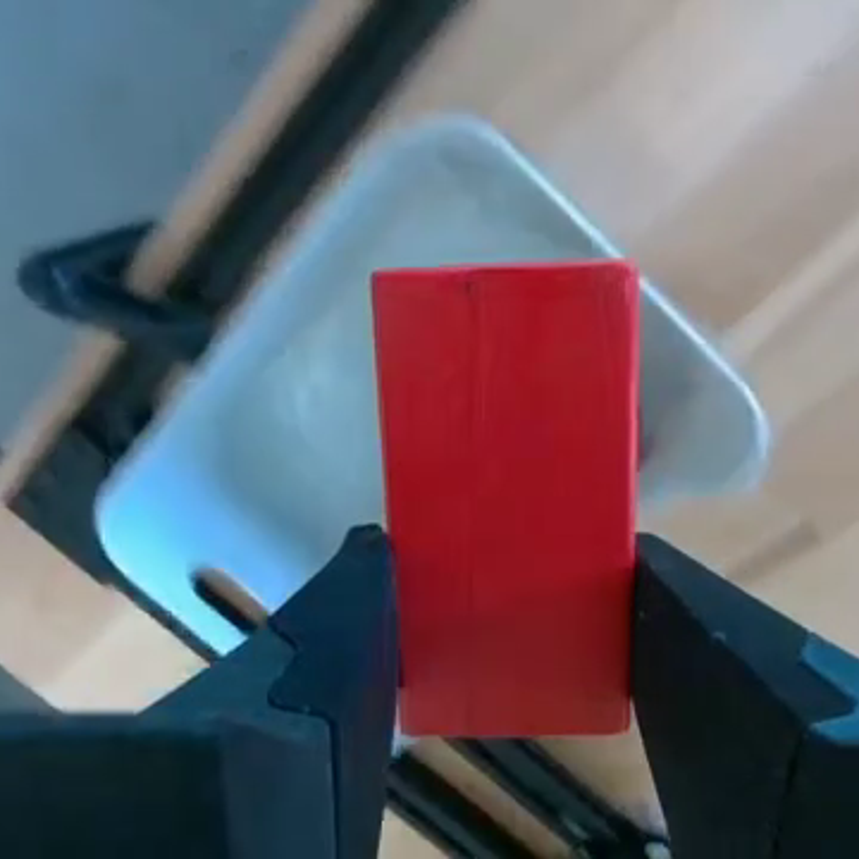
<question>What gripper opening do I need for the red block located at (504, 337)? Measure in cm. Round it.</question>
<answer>Looks like 3 cm.</answer>
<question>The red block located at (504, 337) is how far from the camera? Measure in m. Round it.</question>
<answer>Looks like 0.09 m.</answer>
